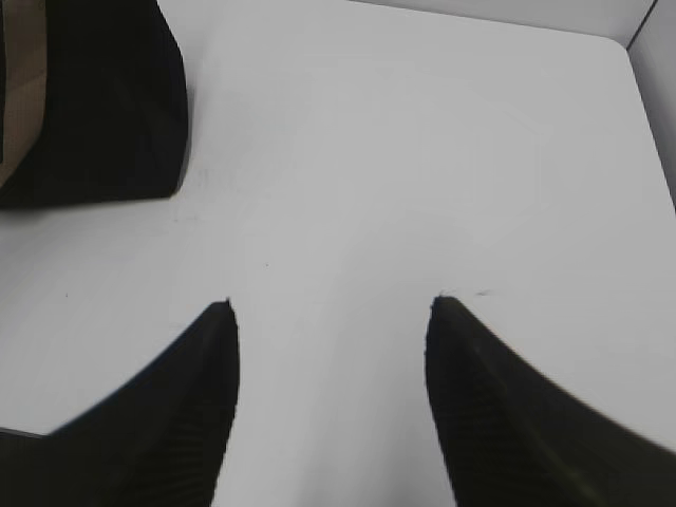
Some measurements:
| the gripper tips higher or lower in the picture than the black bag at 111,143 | Lower. |
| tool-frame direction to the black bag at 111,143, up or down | Down. |
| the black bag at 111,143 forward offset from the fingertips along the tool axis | 30 cm. |
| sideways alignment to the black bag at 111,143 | Left 17 cm. |
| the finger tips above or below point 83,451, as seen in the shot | Above. |
